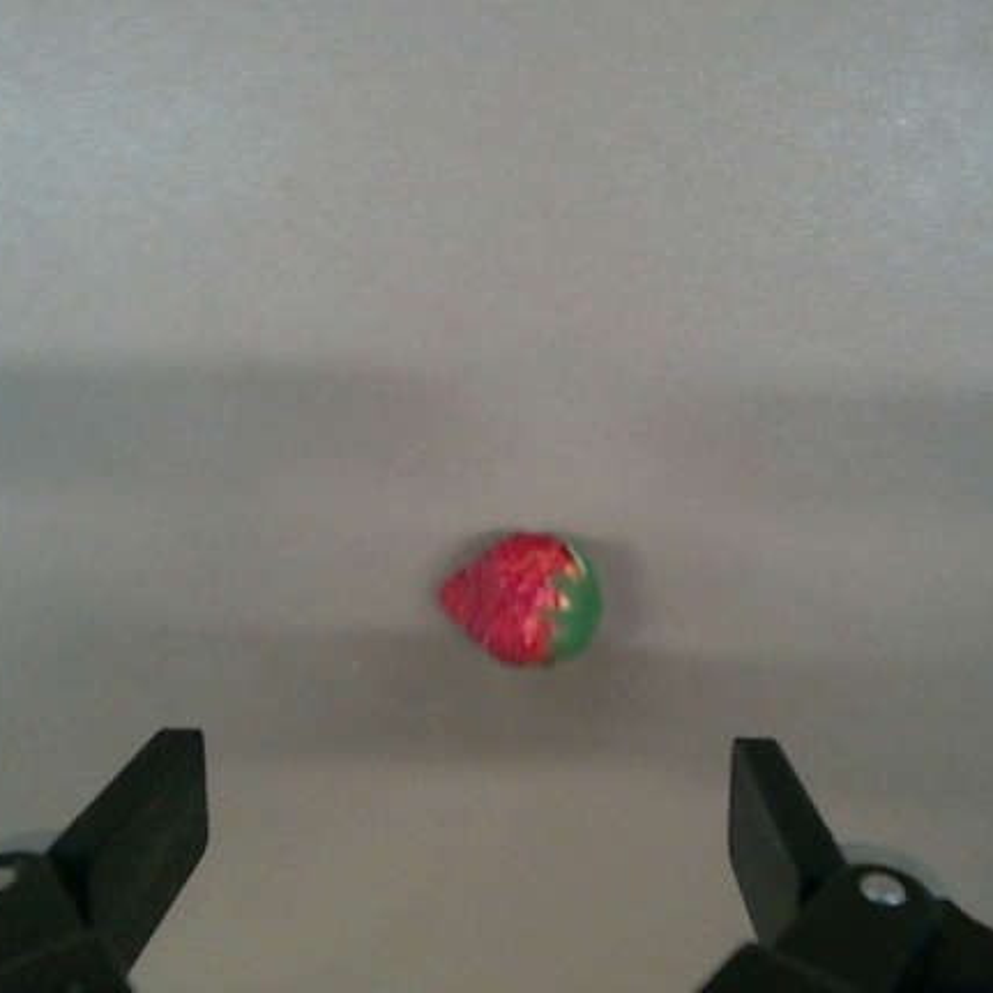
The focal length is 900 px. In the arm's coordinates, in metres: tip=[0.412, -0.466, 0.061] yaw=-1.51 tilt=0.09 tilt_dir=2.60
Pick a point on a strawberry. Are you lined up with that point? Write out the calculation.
Strawberry: pixel (526, 600)
Where the gripper would land: (498, 651)
Error right in the picture ≈ 0.009 m
Error up in the picture ≈ 0.021 m
Picture right, in the arm's axes = (cos(yaw), sin(yaw)) = (cos(-1.51), sin(-1.51)) = (0.061, -0.998)
Picture up, in the arm's axes = (-sin(yaw), cos(yaw)) = (0.998, 0.061)
Move = error right × picture right + error up × picture up = 0.009 × (0.061, -0.998) + 0.021 × (0.998, 0.061) = (0.022, -0.008) m
Goal = tip + move = (0.412, -0.466) + (0.022, -0.008) = (0.434, -0.474) m
Distance to move = √(0.022² + (-0.008)²) = 0.023 m
Lined up (within 0.02 m)? 0.023 ≥ 0.02, so no
